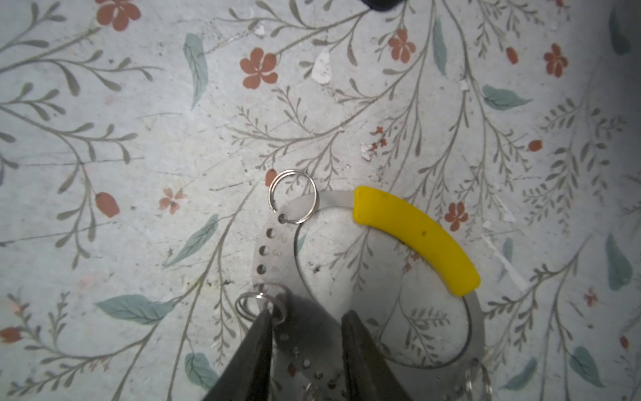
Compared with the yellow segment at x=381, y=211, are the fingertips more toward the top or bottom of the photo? bottom
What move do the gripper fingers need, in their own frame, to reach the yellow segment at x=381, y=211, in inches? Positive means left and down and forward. (-1.5, -1.3, +1.3)
